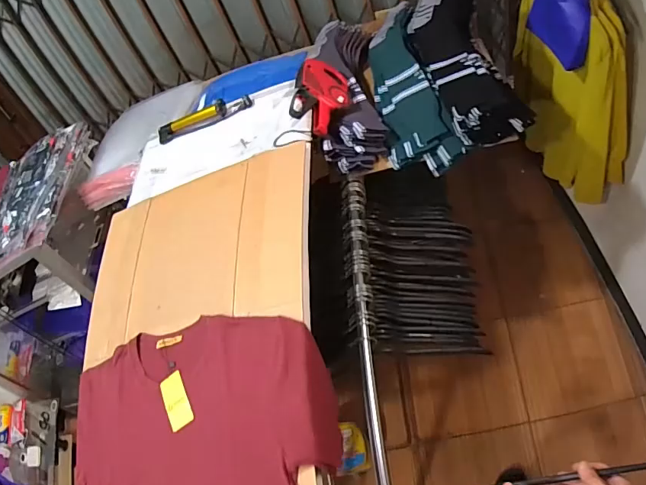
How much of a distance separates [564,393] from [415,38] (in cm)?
117.8

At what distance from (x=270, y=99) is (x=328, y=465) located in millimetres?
794

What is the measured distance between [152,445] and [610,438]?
1.30 m

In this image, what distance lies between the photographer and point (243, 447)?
1.921 ft

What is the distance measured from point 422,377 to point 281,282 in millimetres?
986

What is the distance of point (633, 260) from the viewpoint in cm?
125.4

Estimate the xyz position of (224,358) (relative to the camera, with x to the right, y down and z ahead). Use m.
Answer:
(-0.153, 0.164, 0.678)

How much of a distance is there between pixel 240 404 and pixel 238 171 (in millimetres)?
477

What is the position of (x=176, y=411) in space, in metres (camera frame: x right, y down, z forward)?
(-0.241, 0.243, 0.671)

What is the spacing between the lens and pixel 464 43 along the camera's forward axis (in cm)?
102.6

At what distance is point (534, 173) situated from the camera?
5.849 ft

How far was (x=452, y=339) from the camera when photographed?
874 mm

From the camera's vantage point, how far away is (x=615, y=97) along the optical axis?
101.4 centimetres

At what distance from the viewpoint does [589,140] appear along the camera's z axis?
1.15 m

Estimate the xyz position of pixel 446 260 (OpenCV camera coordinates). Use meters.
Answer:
(0.259, 0.038, 0.964)

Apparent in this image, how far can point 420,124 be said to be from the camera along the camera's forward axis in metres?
0.96

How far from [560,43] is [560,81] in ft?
0.56

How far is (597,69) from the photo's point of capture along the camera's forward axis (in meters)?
0.99
